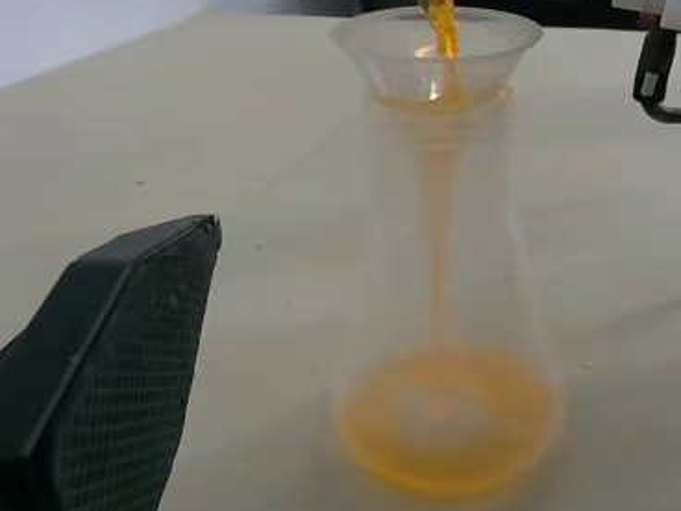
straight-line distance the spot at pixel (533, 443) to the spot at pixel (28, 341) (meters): 0.229
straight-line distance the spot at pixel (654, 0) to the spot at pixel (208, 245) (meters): 0.164
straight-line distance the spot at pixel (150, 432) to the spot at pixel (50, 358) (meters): 0.016
